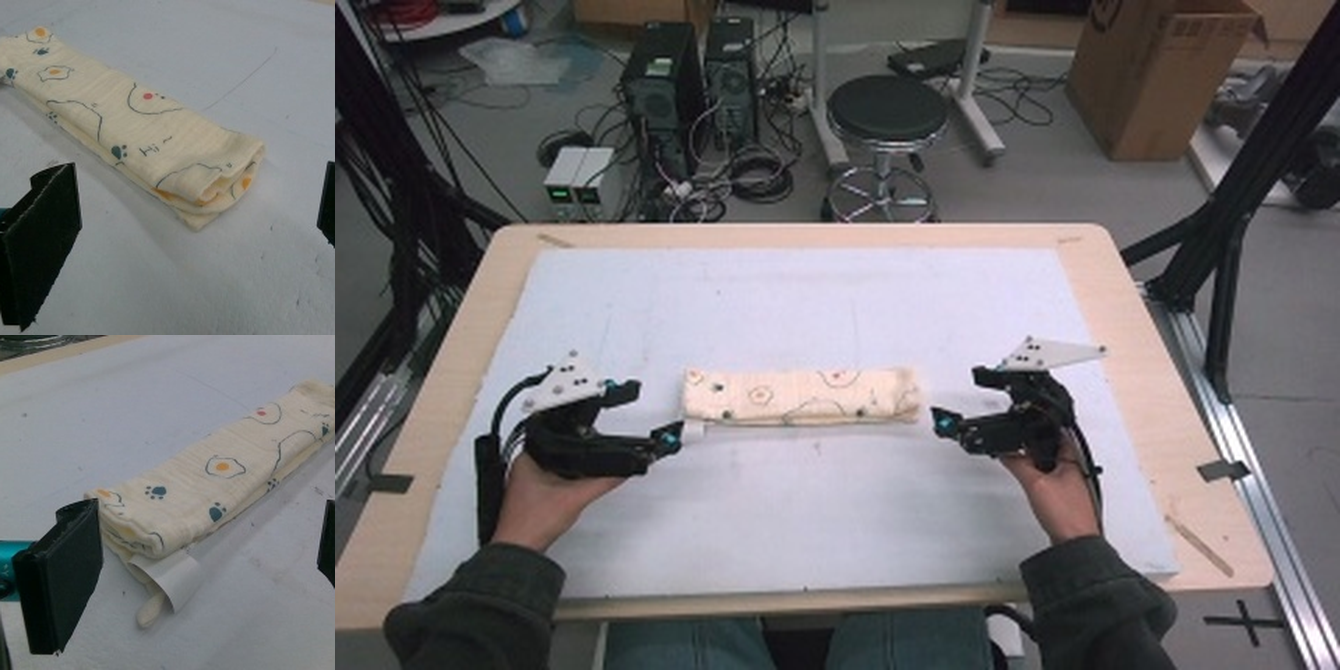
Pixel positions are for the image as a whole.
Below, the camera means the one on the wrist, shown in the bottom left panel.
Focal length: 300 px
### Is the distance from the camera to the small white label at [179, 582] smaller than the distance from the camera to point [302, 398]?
Yes.

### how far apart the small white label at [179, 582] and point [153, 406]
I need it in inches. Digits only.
8.4

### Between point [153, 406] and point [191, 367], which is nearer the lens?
point [153, 406]

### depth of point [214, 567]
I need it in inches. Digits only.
7.8

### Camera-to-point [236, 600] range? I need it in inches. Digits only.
7.1

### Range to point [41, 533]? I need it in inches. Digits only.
8.2

